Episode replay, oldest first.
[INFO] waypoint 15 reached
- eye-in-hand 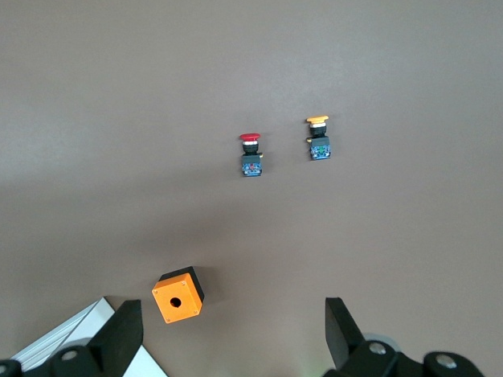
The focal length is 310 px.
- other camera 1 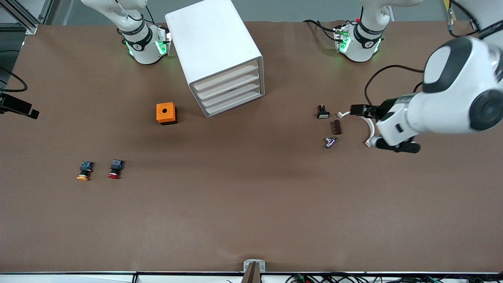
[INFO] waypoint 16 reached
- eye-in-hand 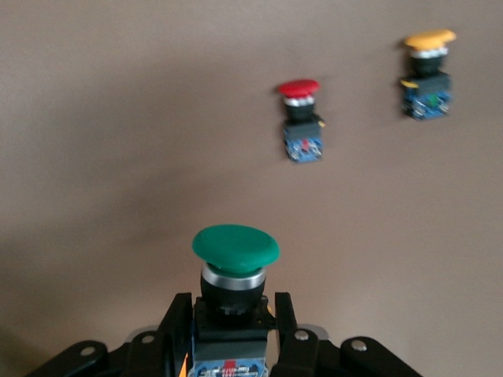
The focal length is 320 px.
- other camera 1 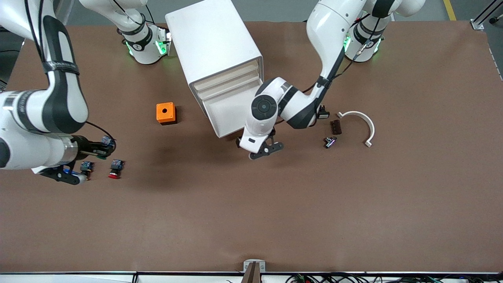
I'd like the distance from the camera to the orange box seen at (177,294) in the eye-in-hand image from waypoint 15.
approx. 596mm
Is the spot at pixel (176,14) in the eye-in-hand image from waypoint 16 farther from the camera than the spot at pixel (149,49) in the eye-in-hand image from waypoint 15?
no
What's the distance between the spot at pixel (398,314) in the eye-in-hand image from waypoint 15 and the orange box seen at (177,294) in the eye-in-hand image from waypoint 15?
approx. 466mm
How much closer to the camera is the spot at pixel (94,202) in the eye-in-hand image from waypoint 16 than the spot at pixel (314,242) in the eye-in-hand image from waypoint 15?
274mm
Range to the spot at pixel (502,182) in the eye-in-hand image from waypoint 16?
approx. 383mm
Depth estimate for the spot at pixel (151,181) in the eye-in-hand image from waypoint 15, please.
approx. 617mm
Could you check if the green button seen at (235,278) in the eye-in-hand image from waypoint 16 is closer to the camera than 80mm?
no
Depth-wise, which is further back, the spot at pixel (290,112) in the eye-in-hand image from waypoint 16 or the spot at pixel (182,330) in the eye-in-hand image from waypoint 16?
the spot at pixel (290,112) in the eye-in-hand image from waypoint 16
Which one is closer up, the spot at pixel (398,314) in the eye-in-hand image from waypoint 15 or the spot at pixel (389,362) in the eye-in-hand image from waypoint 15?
the spot at pixel (389,362) in the eye-in-hand image from waypoint 15
